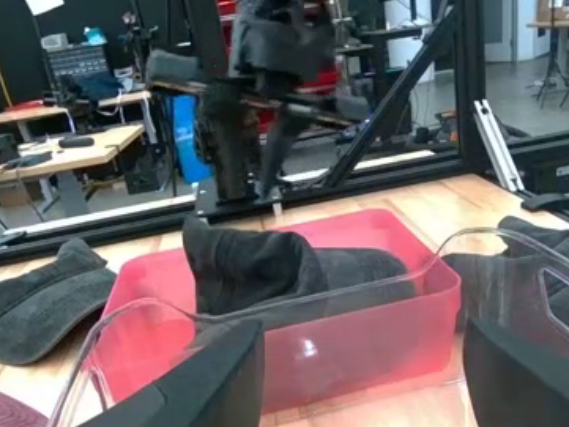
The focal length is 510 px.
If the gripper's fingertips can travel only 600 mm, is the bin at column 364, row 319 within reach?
Yes.
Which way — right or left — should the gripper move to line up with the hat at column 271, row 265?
Left.
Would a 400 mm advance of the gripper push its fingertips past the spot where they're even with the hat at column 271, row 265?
Yes.
